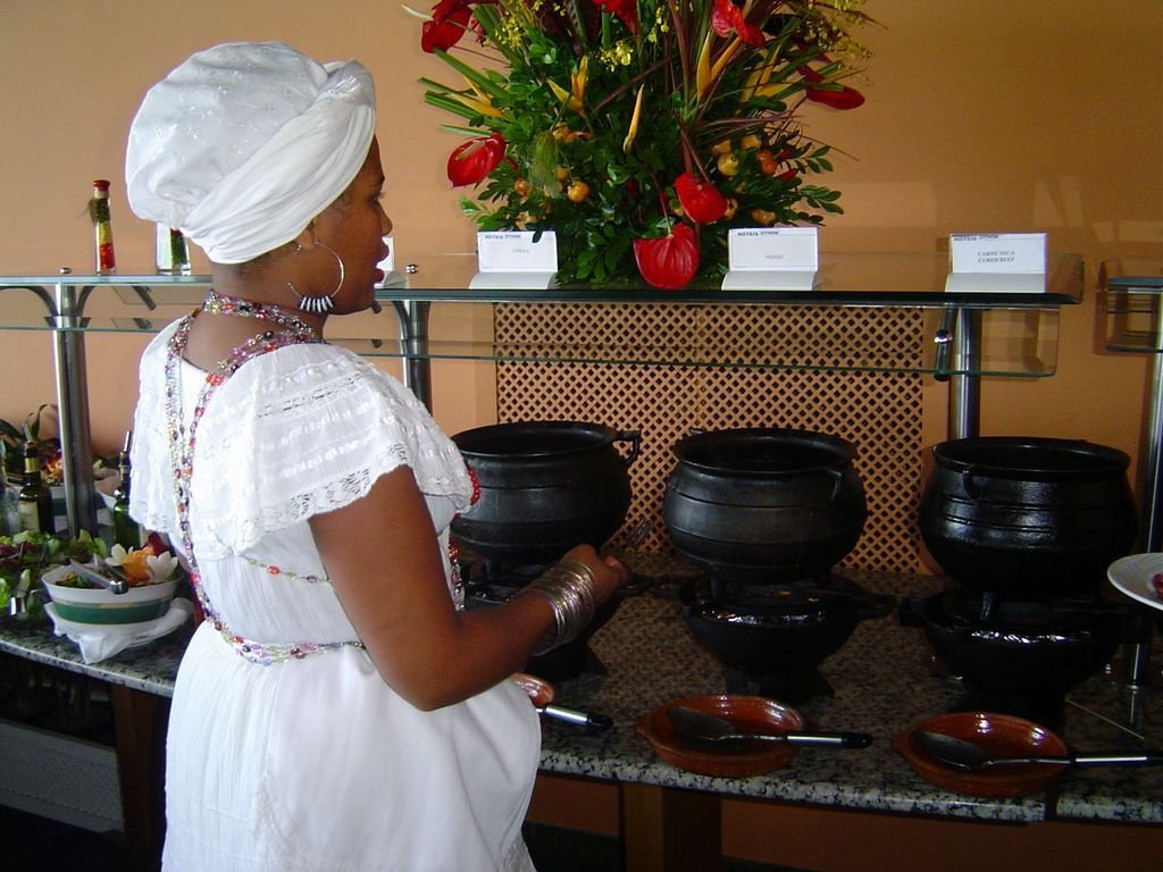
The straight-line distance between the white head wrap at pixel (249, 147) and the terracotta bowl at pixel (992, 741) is 1.26 metres.
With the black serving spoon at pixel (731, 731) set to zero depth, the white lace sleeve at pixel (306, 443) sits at -0.38 metres.
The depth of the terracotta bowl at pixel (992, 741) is 2.29 metres.
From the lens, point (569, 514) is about 2.52 metres away.
